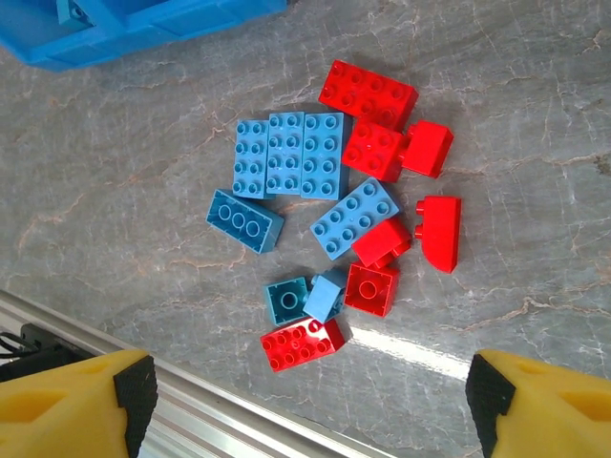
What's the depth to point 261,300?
roughly 0.335 metres
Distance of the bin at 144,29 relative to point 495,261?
roughly 0.332 metres
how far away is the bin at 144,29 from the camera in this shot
roughly 0.314 metres
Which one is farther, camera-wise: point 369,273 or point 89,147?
point 89,147
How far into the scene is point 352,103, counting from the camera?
roughly 0.263 metres
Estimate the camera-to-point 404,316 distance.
roughly 0.276 metres
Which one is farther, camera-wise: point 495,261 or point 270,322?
point 270,322
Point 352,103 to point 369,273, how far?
roughly 0.121 metres
